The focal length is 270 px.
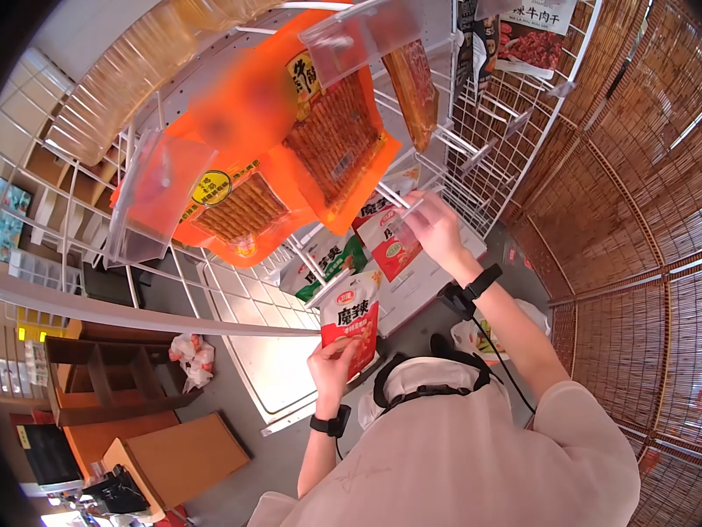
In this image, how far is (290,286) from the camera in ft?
1.451

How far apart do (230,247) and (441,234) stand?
0.285 meters

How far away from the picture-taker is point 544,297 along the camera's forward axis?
122.8 centimetres

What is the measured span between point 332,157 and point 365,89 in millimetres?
103

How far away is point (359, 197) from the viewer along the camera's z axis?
14.64 inches

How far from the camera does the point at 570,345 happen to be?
926 millimetres

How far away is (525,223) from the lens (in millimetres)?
1168

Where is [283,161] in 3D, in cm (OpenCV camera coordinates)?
(-6.5, -9.6, 23.8)

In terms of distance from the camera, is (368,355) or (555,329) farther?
(555,329)

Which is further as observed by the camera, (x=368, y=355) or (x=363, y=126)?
(x=368, y=355)

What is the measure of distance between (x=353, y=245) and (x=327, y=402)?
0.299 m

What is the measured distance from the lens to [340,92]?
251 mm

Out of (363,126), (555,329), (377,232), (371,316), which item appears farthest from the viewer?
(555,329)

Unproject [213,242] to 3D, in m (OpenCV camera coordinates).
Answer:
(-0.159, -0.025, 0.282)

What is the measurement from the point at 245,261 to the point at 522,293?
4.943 feet

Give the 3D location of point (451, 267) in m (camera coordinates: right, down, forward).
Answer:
(0.158, 0.005, 0.406)

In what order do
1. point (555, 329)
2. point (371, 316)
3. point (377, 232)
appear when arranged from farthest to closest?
1. point (555, 329)
2. point (371, 316)
3. point (377, 232)

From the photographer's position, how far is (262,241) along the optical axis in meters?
0.319

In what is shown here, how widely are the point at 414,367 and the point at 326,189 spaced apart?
0.403 metres

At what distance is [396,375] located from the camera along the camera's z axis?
0.520 meters

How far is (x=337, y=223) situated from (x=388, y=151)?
134 mm

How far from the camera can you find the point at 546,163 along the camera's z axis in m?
0.765
